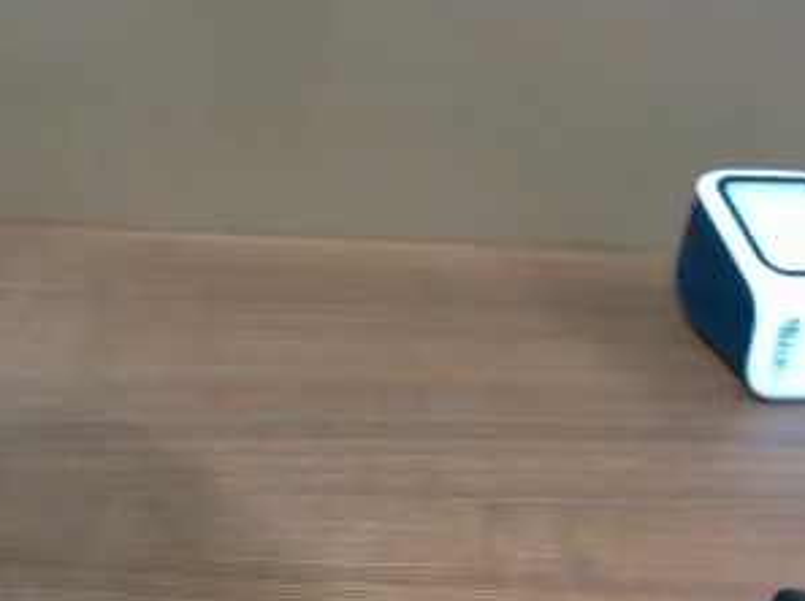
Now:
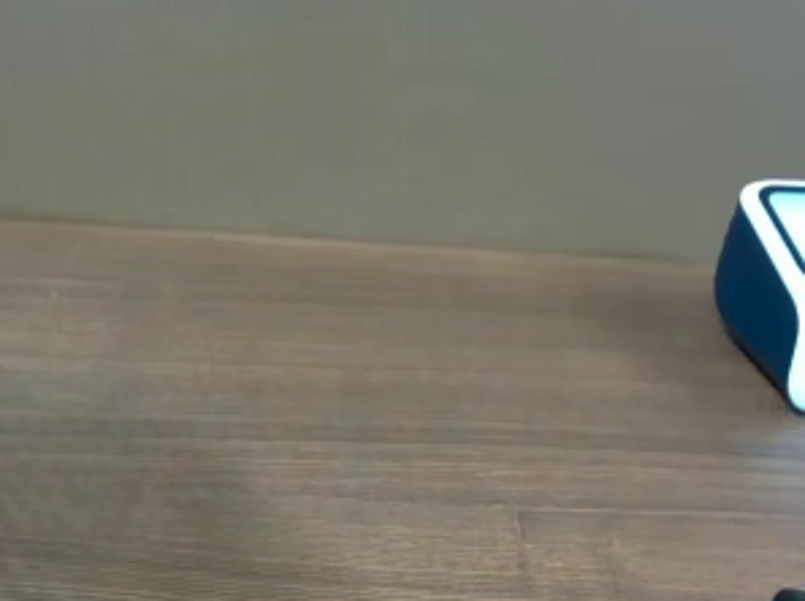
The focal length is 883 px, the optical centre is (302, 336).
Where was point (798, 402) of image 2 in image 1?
[757, 388]
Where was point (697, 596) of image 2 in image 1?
[661, 583]
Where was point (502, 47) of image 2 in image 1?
[461, 42]
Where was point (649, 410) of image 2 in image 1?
[611, 400]
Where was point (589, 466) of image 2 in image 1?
[553, 457]
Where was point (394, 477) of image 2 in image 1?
[360, 473]
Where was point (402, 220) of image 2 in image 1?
[366, 216]
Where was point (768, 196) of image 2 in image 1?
[725, 186]
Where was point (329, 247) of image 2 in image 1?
[293, 245]
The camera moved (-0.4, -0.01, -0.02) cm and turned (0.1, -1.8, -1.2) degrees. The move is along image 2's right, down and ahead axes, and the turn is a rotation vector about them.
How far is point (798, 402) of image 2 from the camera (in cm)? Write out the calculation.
Match in image 1: (757, 388)
Lens distortion: small
With the camera's turn undone = (757, 388) rotated by (-0.1, 1.8, 1.2) degrees = (792, 400)
Shift in x = 792 - 798 = -6 px, too small to triangulate
Depth ≈ 45.9 cm
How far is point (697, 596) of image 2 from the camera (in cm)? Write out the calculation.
Match in image 1: (661, 583)
Lens distortion: small
With the camera's turn undone = (661, 583) rotated by (-0.1, 1.8, 1.2) degrees = (689, 596)
Shift in x = 689 - 697 = -8 px, too small to triangulate
Depth ≈ 34.5 cm
